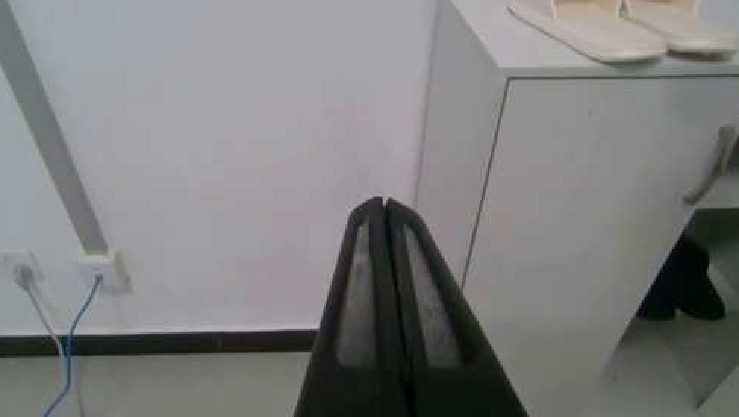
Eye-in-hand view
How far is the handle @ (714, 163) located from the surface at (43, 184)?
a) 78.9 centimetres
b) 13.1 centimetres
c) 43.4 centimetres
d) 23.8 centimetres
a

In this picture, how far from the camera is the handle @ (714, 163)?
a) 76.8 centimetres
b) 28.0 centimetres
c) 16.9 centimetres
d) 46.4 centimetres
d

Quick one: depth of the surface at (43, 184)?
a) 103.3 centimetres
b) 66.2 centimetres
b

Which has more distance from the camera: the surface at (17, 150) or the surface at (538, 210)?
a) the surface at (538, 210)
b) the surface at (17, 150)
b

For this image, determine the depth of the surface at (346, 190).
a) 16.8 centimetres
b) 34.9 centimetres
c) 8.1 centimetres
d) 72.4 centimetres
d

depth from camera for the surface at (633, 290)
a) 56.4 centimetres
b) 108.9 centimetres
a

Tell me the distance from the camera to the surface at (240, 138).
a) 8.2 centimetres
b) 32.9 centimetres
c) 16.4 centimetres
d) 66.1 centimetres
d

